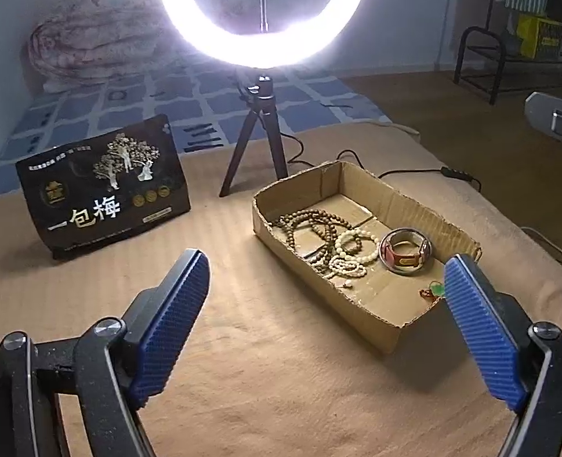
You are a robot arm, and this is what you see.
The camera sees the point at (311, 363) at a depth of 361 mm.
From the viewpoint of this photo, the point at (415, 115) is 1526 mm away.
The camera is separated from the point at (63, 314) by 394 mm.
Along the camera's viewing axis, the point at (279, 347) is 377 mm out.
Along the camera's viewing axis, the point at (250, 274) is 454 mm out.
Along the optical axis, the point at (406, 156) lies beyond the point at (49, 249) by 185 mm.
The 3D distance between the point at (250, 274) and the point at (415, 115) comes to 1388 mm.
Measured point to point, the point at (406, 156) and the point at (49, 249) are 659 mm apart.
